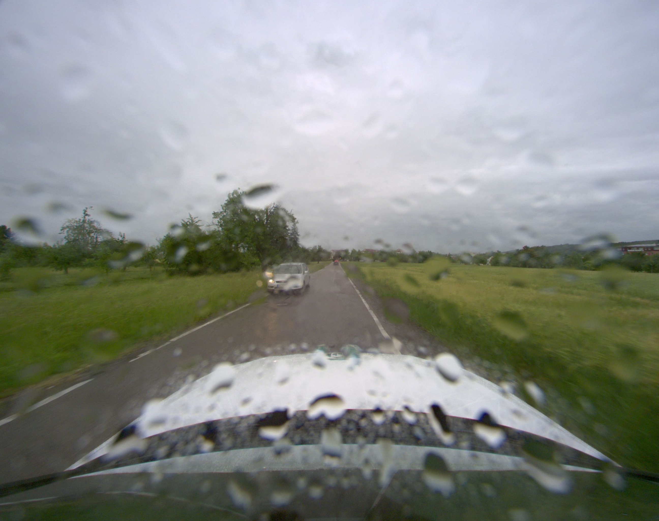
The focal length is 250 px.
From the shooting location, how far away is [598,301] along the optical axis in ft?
25.0

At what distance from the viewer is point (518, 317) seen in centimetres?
390

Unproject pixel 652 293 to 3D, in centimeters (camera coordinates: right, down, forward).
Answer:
(1113, 120, 862)

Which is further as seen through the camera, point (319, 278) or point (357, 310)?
point (319, 278)

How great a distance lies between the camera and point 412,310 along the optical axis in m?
6.65

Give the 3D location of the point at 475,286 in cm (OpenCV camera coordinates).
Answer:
(661, 128, 1151)

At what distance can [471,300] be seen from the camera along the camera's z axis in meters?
6.21

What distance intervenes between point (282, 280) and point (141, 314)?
597 centimetres

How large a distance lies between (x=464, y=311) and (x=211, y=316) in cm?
668

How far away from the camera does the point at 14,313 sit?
5630mm

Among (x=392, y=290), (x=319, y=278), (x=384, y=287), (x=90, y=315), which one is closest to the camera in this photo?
(x=90, y=315)

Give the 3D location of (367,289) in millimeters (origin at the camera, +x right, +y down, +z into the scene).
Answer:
(1763, 1610, 13190)

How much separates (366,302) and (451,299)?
3604 millimetres

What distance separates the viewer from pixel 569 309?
19.0 feet

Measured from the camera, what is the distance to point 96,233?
2662 cm

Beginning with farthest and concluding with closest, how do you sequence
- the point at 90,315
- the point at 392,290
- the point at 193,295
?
the point at 392,290 > the point at 193,295 > the point at 90,315

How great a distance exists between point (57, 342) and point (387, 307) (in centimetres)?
778

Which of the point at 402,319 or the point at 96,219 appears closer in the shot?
the point at 402,319

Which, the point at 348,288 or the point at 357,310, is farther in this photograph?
the point at 348,288

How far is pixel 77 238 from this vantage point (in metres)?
25.6

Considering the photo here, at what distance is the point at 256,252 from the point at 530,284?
2441 centimetres

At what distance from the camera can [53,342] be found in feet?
15.7

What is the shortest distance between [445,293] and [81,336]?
8.65 metres
